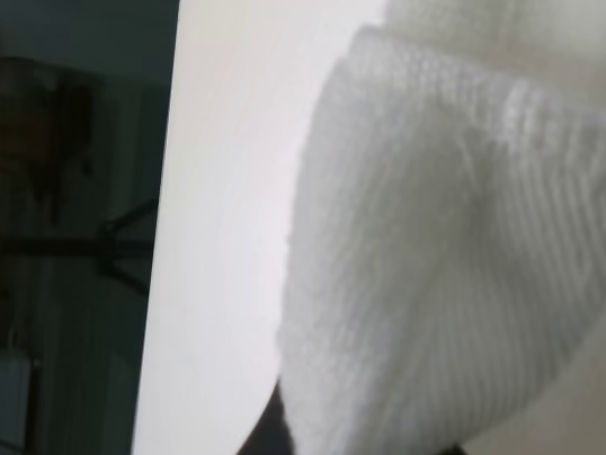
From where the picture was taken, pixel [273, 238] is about 45.9 centimetres away.
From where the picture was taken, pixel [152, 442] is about 61.8 centimetres away.
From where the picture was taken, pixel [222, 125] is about 51.9 centimetres away.
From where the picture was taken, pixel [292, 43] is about 44.2 centimetres away.
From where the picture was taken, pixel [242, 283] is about 49.0 centimetres away.
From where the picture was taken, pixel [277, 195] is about 45.4 centimetres away.
